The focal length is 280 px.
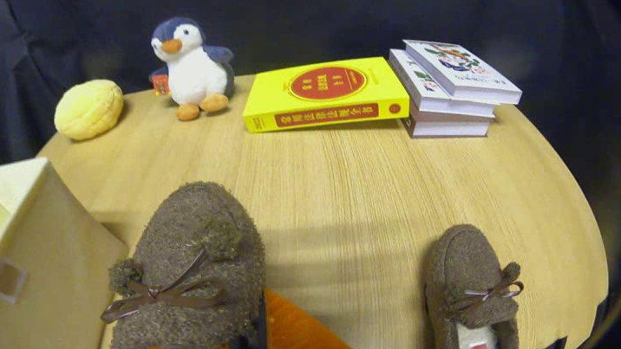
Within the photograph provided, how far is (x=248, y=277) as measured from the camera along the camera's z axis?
0.121 metres

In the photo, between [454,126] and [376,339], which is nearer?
[376,339]

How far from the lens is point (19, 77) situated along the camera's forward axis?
51.7 cm

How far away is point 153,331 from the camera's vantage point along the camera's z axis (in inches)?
3.16

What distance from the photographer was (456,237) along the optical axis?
0.243 m

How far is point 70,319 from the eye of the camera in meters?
0.164

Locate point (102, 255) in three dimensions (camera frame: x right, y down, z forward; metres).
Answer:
(-0.223, 0.106, 0.241)

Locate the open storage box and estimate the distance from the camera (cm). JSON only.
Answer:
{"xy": [17, 278], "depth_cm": 11.6}

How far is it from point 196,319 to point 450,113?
46.6 cm

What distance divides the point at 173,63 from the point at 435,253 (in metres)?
0.540

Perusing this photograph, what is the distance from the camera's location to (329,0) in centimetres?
53.8

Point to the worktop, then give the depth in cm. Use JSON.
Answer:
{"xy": [343, 190], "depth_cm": 36.5}

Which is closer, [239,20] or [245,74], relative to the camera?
[239,20]

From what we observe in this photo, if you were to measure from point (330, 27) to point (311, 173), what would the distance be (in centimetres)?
44.9

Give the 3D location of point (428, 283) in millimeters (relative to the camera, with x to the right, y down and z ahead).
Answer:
(119, 117, 241)

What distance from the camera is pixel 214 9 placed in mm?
554

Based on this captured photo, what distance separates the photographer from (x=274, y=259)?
11.61 inches

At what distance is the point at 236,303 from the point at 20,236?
196mm

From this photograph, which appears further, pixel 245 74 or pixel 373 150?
pixel 245 74
